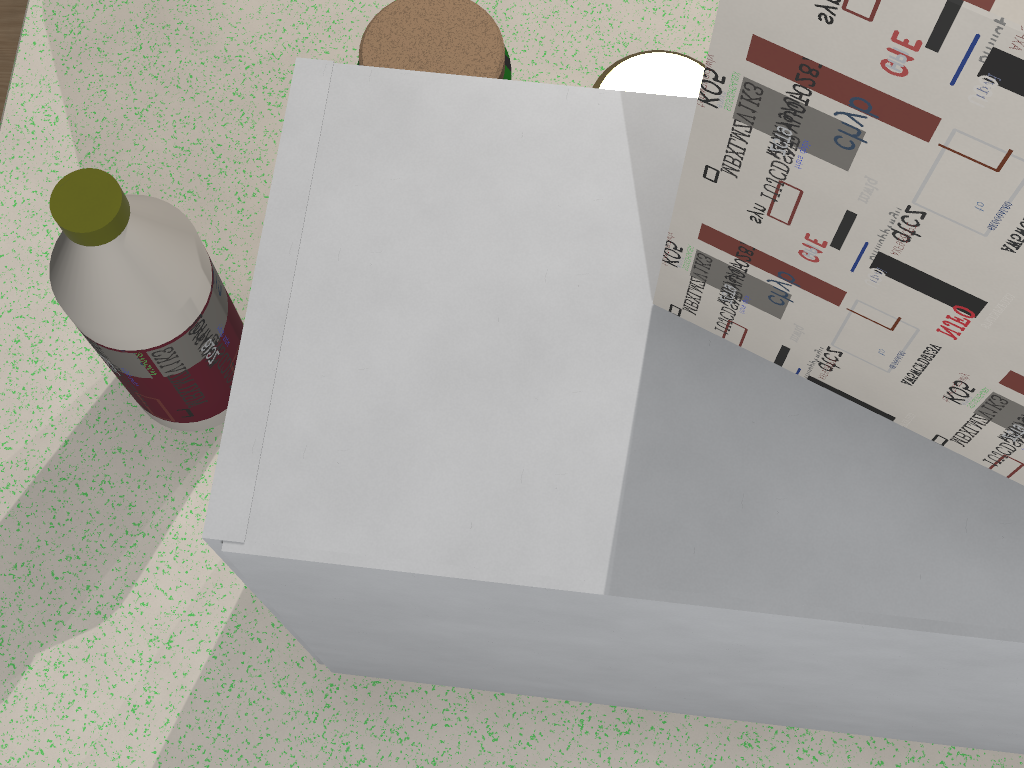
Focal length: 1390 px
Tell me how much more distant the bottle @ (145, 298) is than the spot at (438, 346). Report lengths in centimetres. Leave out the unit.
13.8

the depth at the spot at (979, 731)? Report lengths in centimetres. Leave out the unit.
63.9

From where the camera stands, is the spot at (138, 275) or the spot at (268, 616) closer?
spot at (138, 275)

